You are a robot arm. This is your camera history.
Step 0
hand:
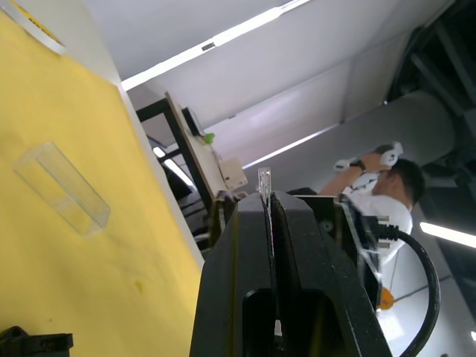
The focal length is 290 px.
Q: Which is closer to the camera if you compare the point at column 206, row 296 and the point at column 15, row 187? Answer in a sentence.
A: The point at column 206, row 296 is closer to the camera.
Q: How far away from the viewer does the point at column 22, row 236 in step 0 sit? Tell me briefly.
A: Estimated at 20.1 cm.
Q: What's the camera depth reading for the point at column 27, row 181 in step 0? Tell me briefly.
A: Around 23.1 cm.
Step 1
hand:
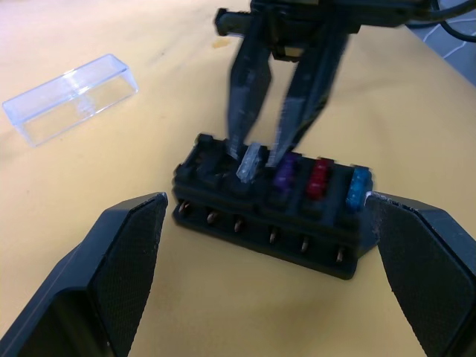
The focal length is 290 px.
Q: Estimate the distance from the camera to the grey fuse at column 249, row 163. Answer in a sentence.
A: The depth is 13.2 cm.
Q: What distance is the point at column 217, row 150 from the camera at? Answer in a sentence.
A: The point at column 217, row 150 sits about 14.4 cm away.
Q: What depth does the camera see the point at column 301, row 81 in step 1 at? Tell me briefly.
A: Around 12.2 cm.
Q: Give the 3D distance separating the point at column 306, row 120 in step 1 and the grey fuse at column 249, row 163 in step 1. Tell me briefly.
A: Approximately 3.1 cm.
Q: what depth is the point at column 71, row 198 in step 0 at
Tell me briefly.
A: Around 26.7 cm.
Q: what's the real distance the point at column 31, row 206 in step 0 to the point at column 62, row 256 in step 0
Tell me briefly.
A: Approximately 4.5 cm.
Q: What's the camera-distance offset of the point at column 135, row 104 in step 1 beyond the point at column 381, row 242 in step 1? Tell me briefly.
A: Around 13.9 cm deeper.
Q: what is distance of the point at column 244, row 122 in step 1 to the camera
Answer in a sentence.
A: It's roughly 13.9 cm from the lens.
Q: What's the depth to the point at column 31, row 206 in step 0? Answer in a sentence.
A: I'd estimate 22.2 cm.
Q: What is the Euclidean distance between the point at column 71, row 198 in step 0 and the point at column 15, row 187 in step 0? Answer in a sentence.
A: It comes to 5.2 cm.
